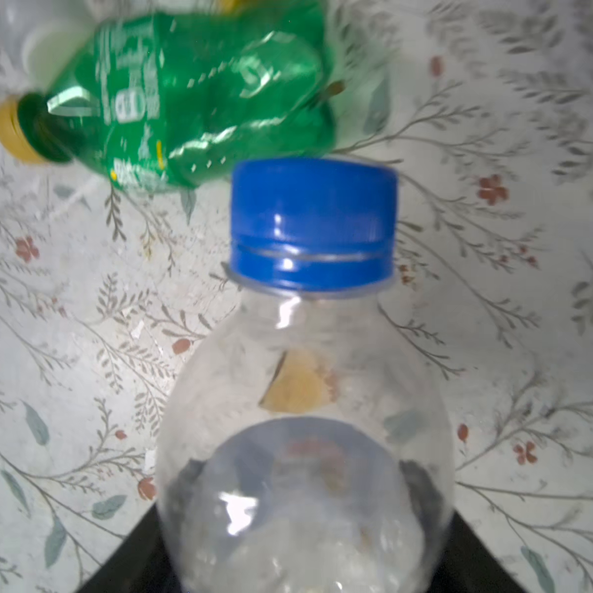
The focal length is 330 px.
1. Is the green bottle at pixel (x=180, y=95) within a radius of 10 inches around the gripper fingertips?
Yep.
